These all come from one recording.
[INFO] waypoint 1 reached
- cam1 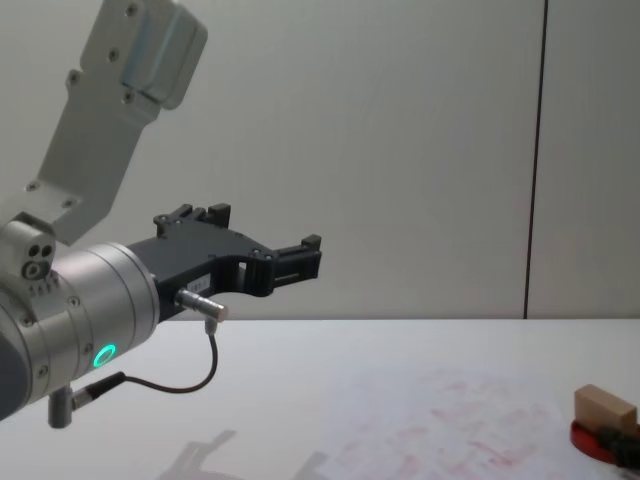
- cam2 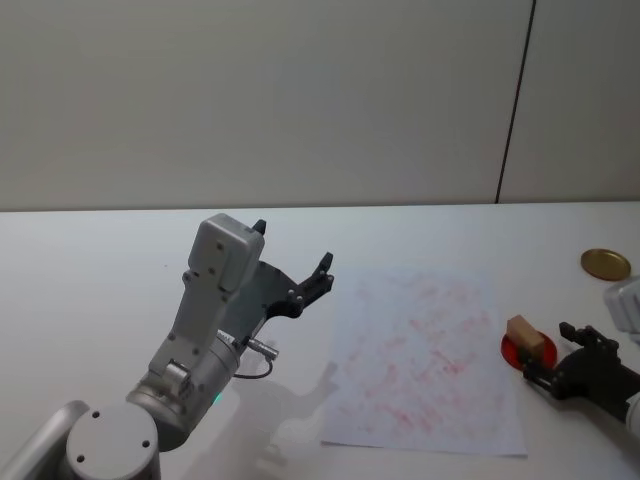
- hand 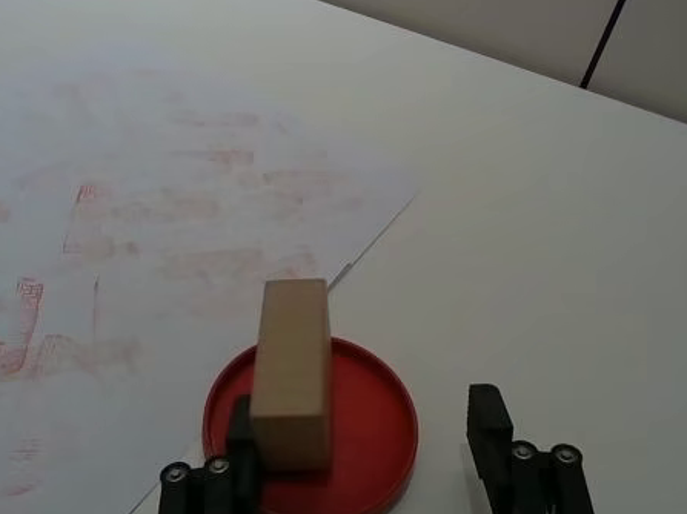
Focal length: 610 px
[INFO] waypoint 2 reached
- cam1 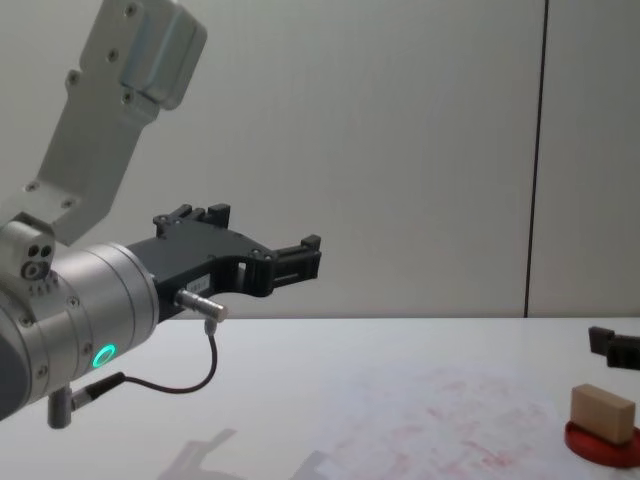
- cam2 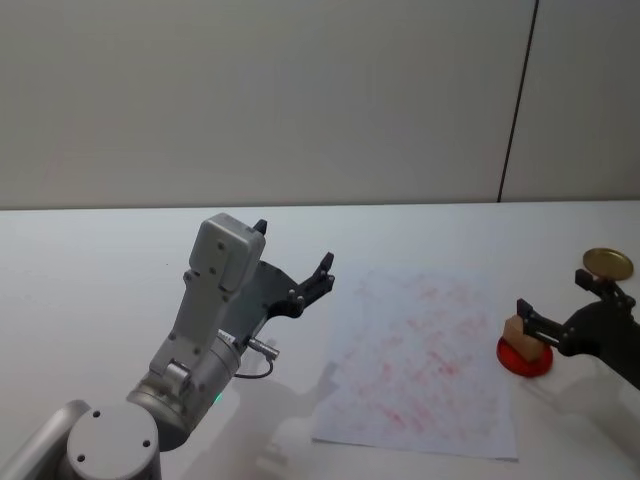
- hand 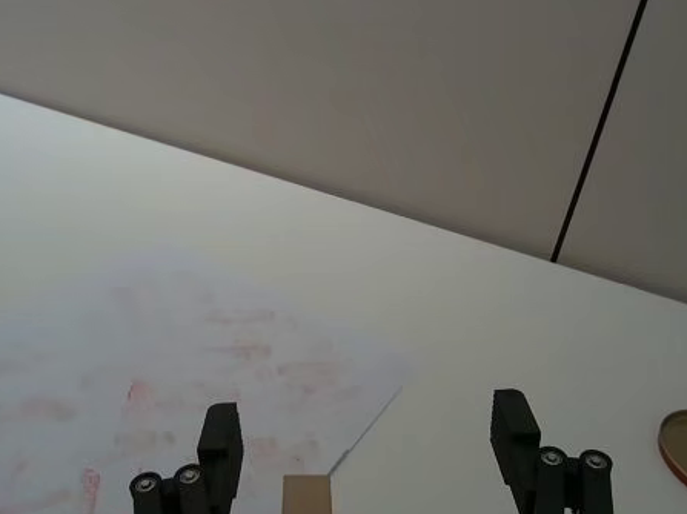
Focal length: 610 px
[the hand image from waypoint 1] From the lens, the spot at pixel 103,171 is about 10.8 inches away.
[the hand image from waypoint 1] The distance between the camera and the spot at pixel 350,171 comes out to 12.1 inches.
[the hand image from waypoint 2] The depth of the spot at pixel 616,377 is 15.2 inches.
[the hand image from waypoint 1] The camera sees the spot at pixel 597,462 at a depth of 8.4 inches.
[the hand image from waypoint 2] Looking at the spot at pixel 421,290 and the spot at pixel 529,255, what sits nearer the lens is the spot at pixel 421,290.
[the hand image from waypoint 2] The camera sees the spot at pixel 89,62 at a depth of 23.9 inches.
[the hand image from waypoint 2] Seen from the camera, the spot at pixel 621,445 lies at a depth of 13.3 inches.
